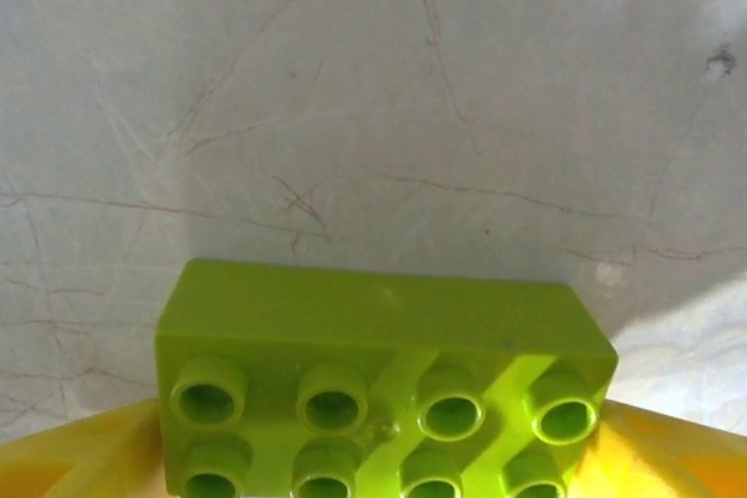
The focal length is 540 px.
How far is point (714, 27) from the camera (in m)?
0.073
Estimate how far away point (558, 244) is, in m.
0.087
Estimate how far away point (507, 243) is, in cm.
8.7
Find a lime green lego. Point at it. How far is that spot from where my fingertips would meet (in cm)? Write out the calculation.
Where the fingertips would meet: pixel (373, 428), depth ≈ 9.3 cm
Lime green lego: pixel (329, 388), depth ≈ 6.9 cm
Forward = object depth − fingertip depth = 6.9 − 9.3 = -2.4 cm
Right of the fingertips ≈ -0.6 cm
Down from the fingertips ≈ -1.4 cm
Distance = √(forward² + right² + down²) = √((-2.4)² + (-0.6)² + (-1.4)²) = 2.8 cm
